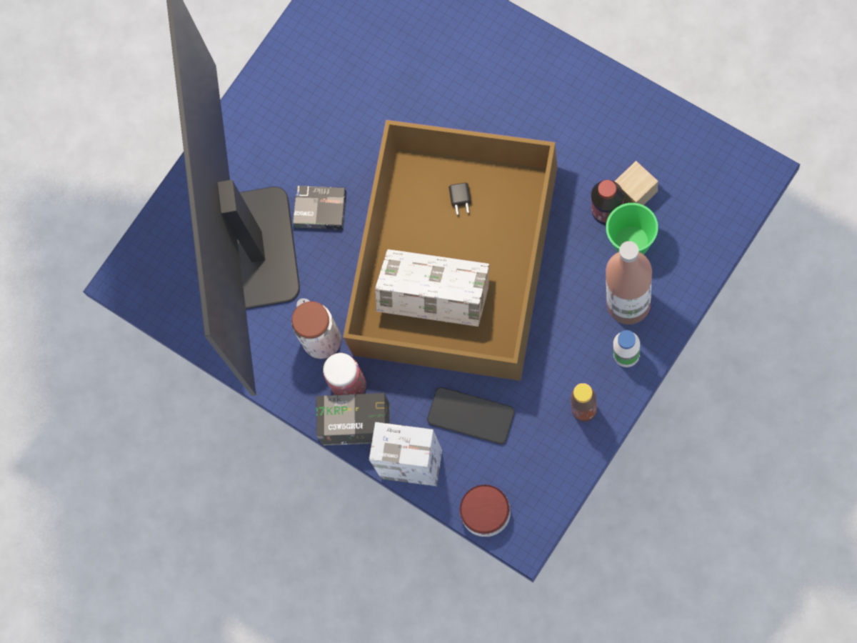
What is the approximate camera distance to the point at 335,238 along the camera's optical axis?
3.43 metres

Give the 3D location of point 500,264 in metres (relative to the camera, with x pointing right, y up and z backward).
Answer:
(0.127, 0.100, -3.381)

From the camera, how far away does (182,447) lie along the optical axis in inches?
157.59

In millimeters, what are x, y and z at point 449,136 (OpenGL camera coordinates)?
(37, 324, -3355)

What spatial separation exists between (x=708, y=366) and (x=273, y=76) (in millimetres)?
1101

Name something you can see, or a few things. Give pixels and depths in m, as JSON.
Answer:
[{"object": "monitor", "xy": [223, 222], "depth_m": 3.174}]

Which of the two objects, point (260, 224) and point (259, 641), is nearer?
point (260, 224)

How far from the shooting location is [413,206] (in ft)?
11.24

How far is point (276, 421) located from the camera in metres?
4.00

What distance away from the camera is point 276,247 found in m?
3.42

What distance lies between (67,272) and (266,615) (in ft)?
2.86

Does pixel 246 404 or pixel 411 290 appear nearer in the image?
pixel 411 290

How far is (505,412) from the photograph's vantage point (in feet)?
10.83

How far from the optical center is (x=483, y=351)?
3340mm

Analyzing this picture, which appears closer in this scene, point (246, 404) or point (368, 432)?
point (368, 432)

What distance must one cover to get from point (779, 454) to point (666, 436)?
230 mm

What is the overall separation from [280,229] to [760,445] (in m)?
1.12

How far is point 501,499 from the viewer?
3.23 metres
